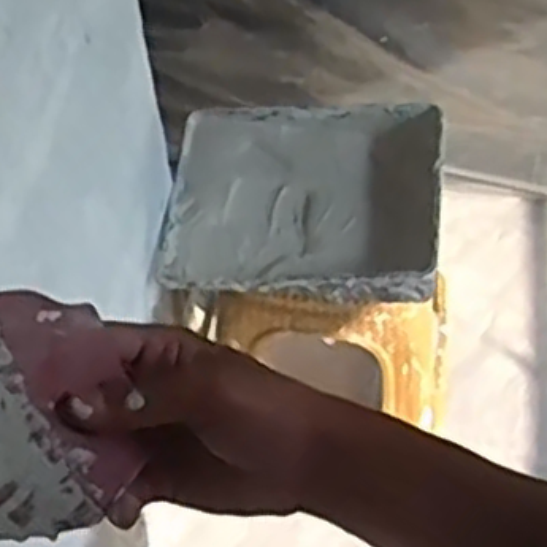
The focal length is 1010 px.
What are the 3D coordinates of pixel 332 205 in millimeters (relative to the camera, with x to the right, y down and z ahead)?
(75, -88, 1286)

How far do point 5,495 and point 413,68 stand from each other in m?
1.148

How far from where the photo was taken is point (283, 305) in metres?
1.270

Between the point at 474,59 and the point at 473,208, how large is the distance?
0.395 metres

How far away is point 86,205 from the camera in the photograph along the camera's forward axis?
94.9 cm

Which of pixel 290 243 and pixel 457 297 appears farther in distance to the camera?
pixel 457 297

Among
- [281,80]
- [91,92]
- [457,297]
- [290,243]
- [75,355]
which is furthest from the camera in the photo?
[457,297]

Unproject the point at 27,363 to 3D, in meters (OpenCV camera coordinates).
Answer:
(-0.101, 0.037, 0.420)

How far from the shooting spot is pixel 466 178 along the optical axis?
1723 mm

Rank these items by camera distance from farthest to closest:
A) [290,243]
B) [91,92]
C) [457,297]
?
[457,297] → [290,243] → [91,92]

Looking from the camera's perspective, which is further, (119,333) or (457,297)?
(457,297)

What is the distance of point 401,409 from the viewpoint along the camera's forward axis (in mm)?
1396

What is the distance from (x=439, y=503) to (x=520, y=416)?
46.23 inches

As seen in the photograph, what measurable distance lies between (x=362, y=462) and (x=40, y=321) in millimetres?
158

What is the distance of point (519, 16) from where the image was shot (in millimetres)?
1291

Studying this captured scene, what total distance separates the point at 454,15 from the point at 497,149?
0.376 metres

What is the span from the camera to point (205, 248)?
4.172ft

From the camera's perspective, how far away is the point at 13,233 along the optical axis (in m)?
0.788

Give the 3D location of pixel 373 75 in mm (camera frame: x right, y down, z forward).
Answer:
(147, -292, 1465)

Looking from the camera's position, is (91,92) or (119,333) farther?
(91,92)

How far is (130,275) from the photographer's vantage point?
1.150 m

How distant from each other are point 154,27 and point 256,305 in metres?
0.419

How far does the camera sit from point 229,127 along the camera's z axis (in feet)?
4.310
